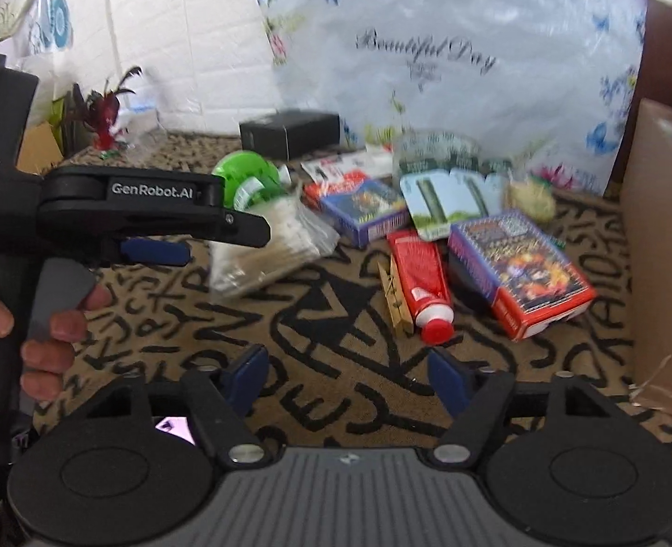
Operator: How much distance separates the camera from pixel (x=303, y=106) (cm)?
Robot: 47.6 cm
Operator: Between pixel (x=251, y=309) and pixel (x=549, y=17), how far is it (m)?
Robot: 0.382 m
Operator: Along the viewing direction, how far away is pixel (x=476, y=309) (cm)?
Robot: 20.8 cm
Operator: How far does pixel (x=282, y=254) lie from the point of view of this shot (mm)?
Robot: 244 mm
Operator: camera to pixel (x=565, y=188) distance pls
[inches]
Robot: 12.2 in
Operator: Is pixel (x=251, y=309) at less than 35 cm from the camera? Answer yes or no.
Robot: Yes
